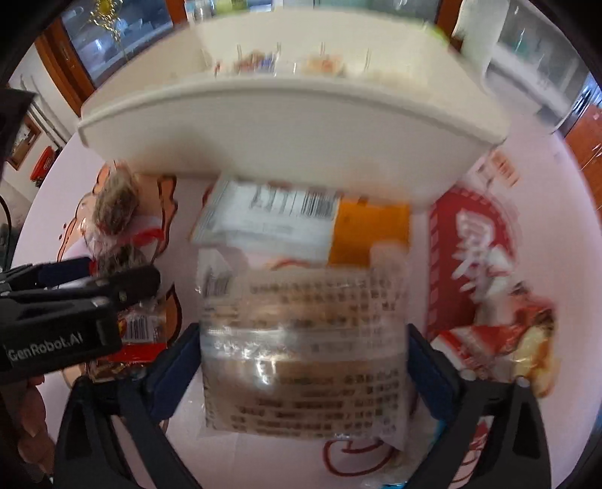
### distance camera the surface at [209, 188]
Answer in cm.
15.8 centimeters.

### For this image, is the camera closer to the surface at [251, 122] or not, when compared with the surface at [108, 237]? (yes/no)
Yes.

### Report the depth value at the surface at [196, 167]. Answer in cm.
14.6 centimeters.

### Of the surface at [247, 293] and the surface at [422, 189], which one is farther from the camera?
The surface at [422, 189].

